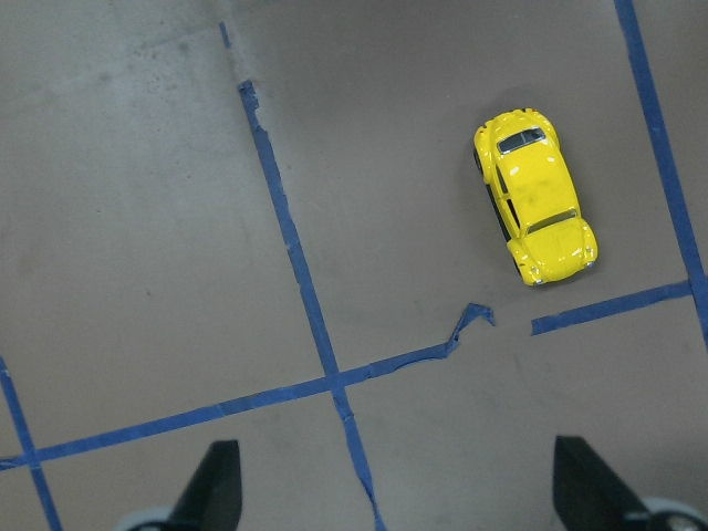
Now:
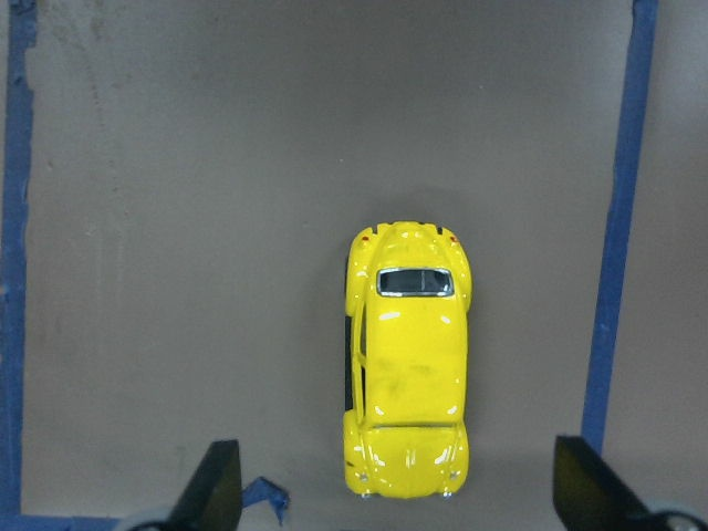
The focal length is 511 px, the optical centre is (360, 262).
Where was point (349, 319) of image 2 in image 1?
[488, 185]
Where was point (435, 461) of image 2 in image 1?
[573, 243]
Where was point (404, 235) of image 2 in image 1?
[503, 119]
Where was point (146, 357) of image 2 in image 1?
[378, 255]
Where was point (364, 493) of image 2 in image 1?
[538, 283]
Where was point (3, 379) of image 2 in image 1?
[305, 297]
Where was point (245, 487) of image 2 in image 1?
[462, 313]
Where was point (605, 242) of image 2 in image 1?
[634, 75]
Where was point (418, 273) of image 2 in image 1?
[520, 134]
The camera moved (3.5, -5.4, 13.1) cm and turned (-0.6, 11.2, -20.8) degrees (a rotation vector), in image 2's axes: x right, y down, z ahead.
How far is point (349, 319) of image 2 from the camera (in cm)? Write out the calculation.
Match in image 1: (488, 185)
Lens distortion: small
Corrected for the turn = (488, 185) rotated by (0.6, -11.2, 20.8) degrees = (407, 214)
Parallax in y = 214 - 319 = -105 px
Pixels from centre = 214 - 262 = -48 px
Depth = (focal length · move down - pixels from centre · move ahead) / parallax = (511 · (-5.4) - (-48) · 13.1) / (-105) = (-2759.4 - (-628.8)) / (-105) = -2130.6 / (-105) = 20.3 cm
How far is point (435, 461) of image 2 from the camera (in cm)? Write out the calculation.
Match in image 1: (573, 243)
Lens distortion: small
Corrected for the turn = (573, 243) rotated by (0.6, -11.2, 20.8) degrees = (460, 294)
Parallax in y = 294 - 461 = -167 px
Pixels from centre = 294 - 262 = 32 px
Depth = (focal length · move down - pixels from centre · move ahead) / parallax = (511 · (-5.4) - 32 · 13.1) / (-167) = (-2759.4 - 419.2) / (-167) = -3178.6 / (-167) = 19.0 cm
